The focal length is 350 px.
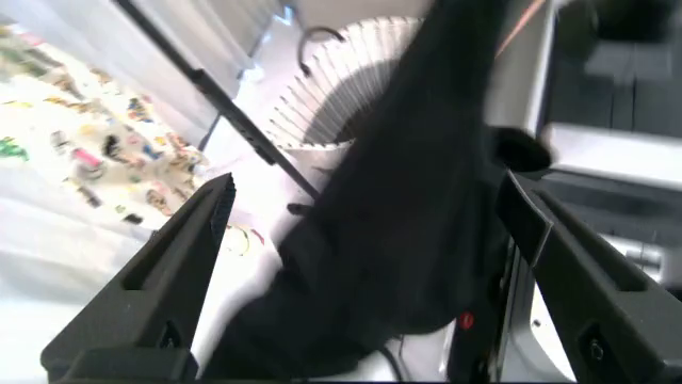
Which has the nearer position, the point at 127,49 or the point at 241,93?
the point at 127,49

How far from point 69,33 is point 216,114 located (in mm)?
647

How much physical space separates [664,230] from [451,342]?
495 mm

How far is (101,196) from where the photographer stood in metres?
0.401

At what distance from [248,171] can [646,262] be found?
133.6cm

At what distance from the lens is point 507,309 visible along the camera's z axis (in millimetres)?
357

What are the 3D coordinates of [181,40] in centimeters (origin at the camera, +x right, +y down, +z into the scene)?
(-63.3, -62.1, 137.7)

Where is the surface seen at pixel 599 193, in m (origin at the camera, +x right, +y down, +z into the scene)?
(0.280, -0.001, 0.370)

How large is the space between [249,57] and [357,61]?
934 mm

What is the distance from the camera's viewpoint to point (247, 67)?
5.662ft

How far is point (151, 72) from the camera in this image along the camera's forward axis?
1310 millimetres

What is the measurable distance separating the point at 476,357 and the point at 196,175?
673 mm

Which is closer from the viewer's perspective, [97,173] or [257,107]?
[97,173]

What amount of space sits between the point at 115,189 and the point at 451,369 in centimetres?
70.0

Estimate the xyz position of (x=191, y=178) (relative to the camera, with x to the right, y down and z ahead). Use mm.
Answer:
(-273, -29, 638)

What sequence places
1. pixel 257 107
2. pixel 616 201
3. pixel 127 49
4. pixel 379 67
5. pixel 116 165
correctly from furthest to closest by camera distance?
pixel 257 107 > pixel 127 49 > pixel 379 67 > pixel 116 165 > pixel 616 201

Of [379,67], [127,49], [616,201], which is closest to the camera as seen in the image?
[616,201]

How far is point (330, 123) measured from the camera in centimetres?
113.2

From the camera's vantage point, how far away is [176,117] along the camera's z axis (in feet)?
4.748

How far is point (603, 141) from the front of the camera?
358 mm

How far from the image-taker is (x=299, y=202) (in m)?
1.331

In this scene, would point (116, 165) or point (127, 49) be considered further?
point (127, 49)

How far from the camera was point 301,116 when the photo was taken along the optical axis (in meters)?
1.009
